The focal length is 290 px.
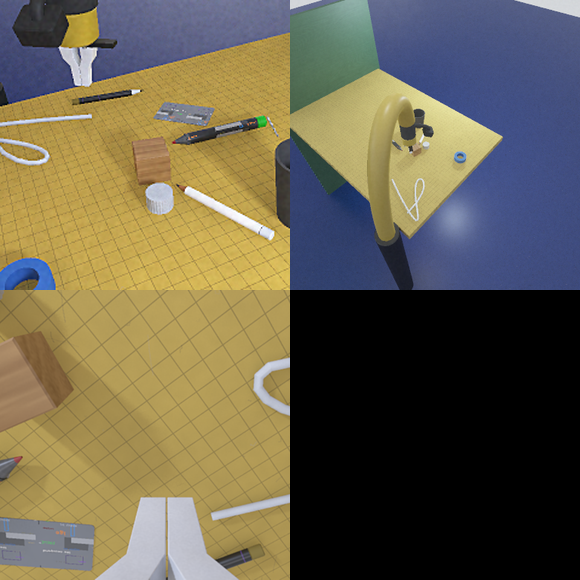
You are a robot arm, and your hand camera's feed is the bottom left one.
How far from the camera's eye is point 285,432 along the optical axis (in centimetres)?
21.2

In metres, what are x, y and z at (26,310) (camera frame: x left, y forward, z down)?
(0.073, 0.184, -0.077)

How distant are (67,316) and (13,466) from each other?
11.2 centimetres

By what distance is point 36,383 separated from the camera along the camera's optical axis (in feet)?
0.524

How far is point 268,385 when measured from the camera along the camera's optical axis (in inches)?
7.79

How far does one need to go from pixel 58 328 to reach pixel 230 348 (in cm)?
11.2

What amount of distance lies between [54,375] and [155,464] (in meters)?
0.098

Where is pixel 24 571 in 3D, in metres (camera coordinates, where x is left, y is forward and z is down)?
(0.111, 0.275, 0.126)

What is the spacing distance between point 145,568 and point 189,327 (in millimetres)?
153

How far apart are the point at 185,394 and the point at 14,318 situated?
120mm

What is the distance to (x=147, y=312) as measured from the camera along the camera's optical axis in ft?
0.596

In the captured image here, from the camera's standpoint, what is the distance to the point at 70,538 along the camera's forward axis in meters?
0.257

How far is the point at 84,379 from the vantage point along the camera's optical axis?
0.200 meters

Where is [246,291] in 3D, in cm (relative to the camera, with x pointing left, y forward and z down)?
(-6.2, 17.5, -8.9)

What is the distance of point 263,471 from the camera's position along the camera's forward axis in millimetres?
226

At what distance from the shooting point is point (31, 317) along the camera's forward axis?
185mm

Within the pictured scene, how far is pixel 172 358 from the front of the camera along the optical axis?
19.2cm
